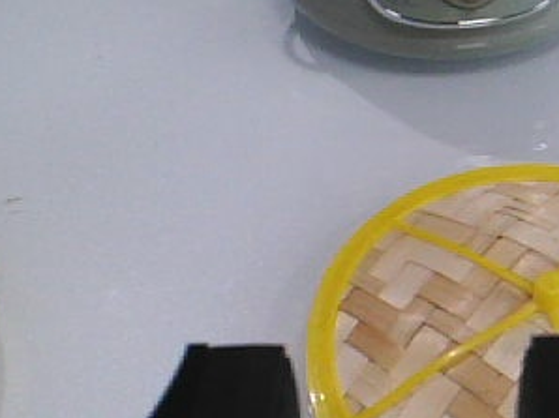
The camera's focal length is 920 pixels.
Question: Pick the nearer of the point at (x=218, y=270) and the point at (x=310, y=17).
A) the point at (x=310, y=17)
B) the point at (x=218, y=270)
Answer: B) the point at (x=218, y=270)

Question: Camera distance of the point at (x=466, y=104)?
A) 55.8 centimetres
B) 37.3 centimetres
C) 83.3 centimetres
Answer: A) 55.8 centimetres

Question: dist the point at (x=346, y=147) to the point at (x=368, y=192)?
A) 2.7 centimetres
B) 4.0 centimetres
C) 1.8 centimetres
Answer: B) 4.0 centimetres

Question: Depth of the point at (x=64, y=248) from the viewer?
A) 51.5 centimetres
B) 205.9 centimetres
C) 103.0 centimetres
D) 411.8 centimetres
Answer: A) 51.5 centimetres

Question: From where the camera sits, does the point at (x=346, y=147) lie nearer than the point at (x=21, y=38)?
A) No
B) Yes
Answer: B) Yes

Question: The point at (x=368, y=192) — depth?
A) 25.2 centimetres
B) 51.7 centimetres
Answer: B) 51.7 centimetres

Question: What's the straight distance from the point at (x=466, y=104) over to the point at (x=218, y=270)?
A) 9.7 centimetres
B) 18.7 centimetres
Answer: B) 18.7 centimetres

